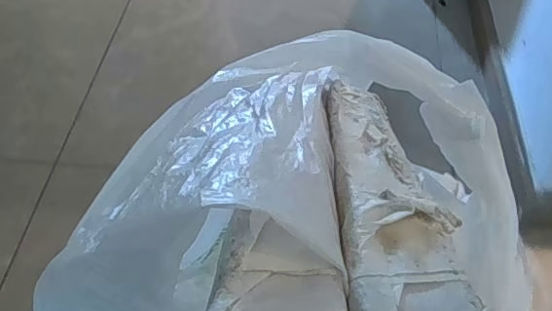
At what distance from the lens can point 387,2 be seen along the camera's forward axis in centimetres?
125.6

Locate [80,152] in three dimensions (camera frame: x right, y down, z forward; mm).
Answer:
(-309, -5, 985)

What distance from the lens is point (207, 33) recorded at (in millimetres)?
1187

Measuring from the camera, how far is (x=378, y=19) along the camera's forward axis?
122.2 cm

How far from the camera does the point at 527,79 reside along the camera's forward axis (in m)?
0.928

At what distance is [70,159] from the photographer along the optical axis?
97.5cm

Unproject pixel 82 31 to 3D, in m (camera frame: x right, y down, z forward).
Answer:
(-0.372, -0.236, 1.192)

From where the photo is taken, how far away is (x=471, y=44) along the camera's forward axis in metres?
1.169

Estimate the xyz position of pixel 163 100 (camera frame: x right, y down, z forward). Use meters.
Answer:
(-0.196, -0.094, 1.082)

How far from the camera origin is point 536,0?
2.951 feet

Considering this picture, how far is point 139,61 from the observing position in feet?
3.718

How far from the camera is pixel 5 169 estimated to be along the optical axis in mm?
962
